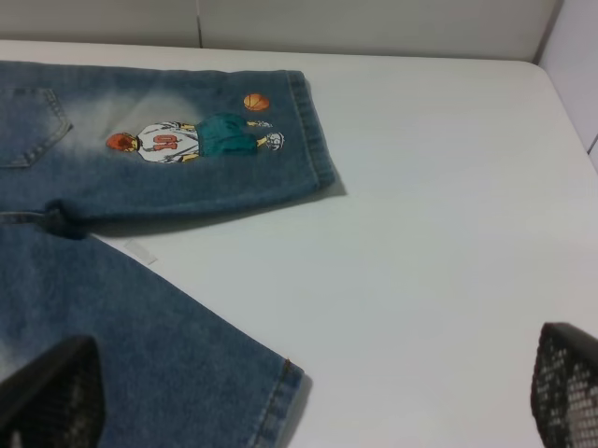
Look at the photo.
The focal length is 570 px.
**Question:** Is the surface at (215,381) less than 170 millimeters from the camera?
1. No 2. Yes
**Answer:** 1

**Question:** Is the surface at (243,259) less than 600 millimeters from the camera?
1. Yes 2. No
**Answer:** 1

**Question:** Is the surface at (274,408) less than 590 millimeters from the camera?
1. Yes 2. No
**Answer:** 1

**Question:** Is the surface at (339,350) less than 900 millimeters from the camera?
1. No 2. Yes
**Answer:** 2

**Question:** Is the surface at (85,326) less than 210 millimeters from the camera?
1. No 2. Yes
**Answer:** 1

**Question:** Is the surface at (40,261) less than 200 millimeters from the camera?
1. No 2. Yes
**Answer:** 1

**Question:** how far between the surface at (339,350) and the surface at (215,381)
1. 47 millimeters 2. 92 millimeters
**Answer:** 2

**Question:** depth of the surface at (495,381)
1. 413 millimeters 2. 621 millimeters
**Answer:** 1

